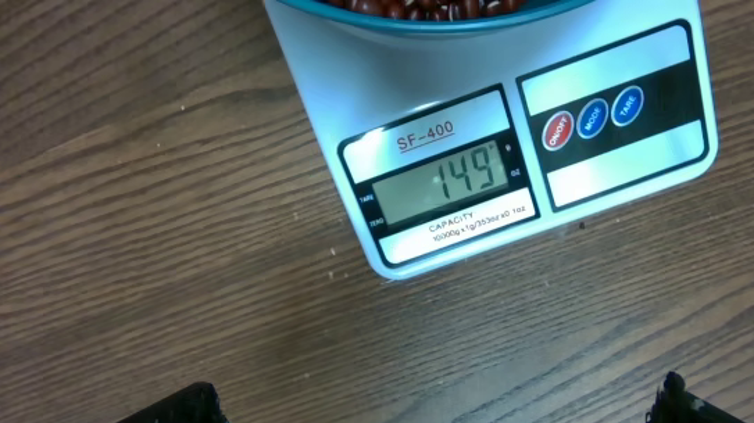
* **true width of the display located at (x=457, y=178):** 18 mm.
* **the display located at (x=457, y=178) maximum length:** 51 mm.
* **the display located at (x=457, y=178) z-depth:** 181 mm.
